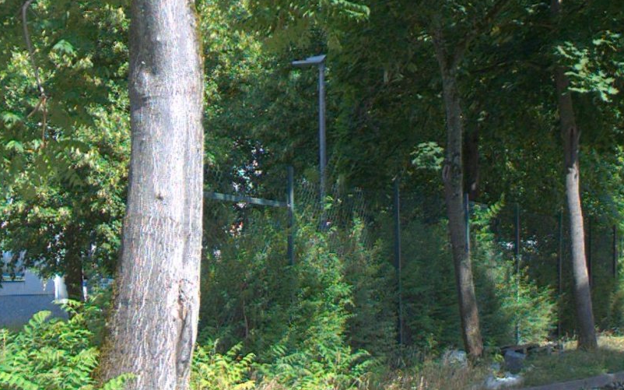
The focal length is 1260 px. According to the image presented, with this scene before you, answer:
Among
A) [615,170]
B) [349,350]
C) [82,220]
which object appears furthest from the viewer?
[615,170]

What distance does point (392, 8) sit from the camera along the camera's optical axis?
45.9 ft

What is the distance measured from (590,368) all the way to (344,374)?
5.58m

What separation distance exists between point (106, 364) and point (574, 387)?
7722 millimetres

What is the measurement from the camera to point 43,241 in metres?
23.3

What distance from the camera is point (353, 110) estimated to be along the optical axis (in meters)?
17.7

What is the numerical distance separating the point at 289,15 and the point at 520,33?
34.5ft

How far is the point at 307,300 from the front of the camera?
11.5m

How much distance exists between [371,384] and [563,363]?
510 centimetres

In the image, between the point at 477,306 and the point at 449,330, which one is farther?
the point at 477,306

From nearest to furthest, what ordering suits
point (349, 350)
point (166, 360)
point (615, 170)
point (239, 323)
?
point (166, 360) < point (239, 323) < point (349, 350) < point (615, 170)

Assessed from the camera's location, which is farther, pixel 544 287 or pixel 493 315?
pixel 544 287

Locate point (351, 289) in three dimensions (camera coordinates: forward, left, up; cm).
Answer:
(1220, -37, -87)

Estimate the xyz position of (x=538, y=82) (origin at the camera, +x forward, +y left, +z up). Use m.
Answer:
(18.90, -3.29, 1.56)

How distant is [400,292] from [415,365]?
1.43m

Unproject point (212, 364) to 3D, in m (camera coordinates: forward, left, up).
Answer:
(9.31, 0.74, -1.21)

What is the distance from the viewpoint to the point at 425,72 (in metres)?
15.7

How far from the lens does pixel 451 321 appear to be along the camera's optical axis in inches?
608

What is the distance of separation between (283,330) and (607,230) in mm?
17564

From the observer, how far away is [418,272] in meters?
14.8

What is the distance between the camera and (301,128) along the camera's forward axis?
23105mm

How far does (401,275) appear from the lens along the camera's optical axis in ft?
44.3

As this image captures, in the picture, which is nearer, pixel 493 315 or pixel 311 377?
pixel 311 377
